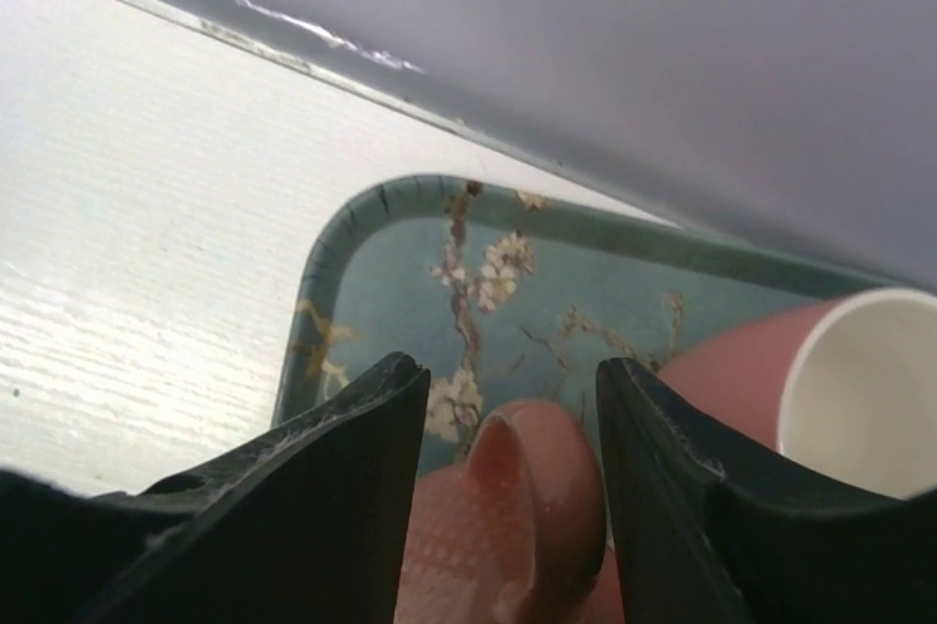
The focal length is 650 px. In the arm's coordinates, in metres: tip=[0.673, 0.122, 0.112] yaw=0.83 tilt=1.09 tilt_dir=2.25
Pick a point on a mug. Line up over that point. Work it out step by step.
Mug: at (866, 383)
Spot straight below the gripper: (446, 387)
Gap right in the image ~ 0.113 m
Gap up in the image ~ 0.000 m
Image right, in the arm's axes = (cos(yaw), sin(yaw)) = (cos(0.83), sin(0.83)) = (0.675, 0.738)
Image up, in the arm's axes = (-sin(yaw), cos(yaw)) = (-0.738, 0.675)
Move = gap right * image right + gap up * image up = 0.113 * (0.675, 0.738) + 0.000 * (-0.738, 0.675) = (0.076, 0.083) m
Goal = tip + move = (0.673, 0.122) + (0.076, 0.083) = (0.749, 0.205) m
Distance to move = sqrt(0.076**2 + 0.083**2) = 0.113 m
Lined up already (within 0.02 m)? 0.113 >= 0.02, so no
